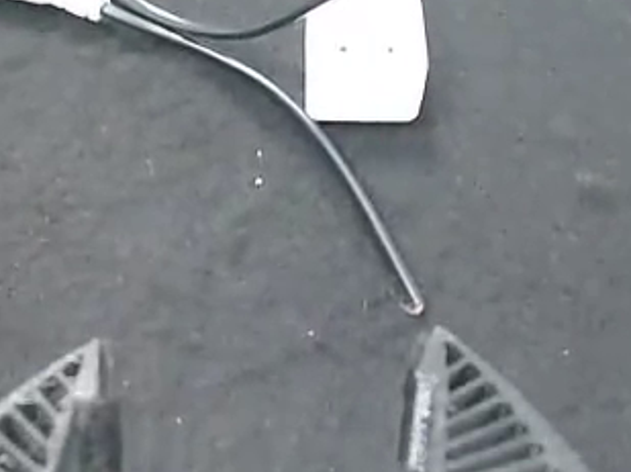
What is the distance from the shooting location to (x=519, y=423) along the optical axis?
113mm

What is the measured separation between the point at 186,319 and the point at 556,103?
11.7cm

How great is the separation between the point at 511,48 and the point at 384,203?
0.065 metres

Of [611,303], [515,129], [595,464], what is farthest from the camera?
[515,129]

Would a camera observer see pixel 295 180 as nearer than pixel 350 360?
No

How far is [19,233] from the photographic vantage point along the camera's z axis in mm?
224

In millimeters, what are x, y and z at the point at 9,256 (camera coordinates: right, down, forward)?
(-75, 5, 220)

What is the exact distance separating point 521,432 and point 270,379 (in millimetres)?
103

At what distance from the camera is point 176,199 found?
233 mm

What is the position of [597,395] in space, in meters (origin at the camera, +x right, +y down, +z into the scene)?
(0.062, 0.035, 0.214)

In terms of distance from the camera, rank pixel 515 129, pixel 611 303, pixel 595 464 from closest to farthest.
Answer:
1. pixel 595 464
2. pixel 611 303
3. pixel 515 129

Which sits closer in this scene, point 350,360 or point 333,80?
point 350,360

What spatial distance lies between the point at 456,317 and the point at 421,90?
5.9cm

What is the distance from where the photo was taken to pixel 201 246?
226mm

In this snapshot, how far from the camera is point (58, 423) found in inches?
4.33

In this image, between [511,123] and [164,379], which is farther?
[511,123]

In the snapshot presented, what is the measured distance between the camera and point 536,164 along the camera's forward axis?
9.71 inches

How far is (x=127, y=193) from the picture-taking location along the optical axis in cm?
23.2

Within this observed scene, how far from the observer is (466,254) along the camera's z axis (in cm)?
23.1

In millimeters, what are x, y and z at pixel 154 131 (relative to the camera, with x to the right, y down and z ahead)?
(-43, -28, 243)

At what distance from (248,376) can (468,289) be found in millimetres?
57

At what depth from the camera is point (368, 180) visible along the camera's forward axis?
24.0 cm
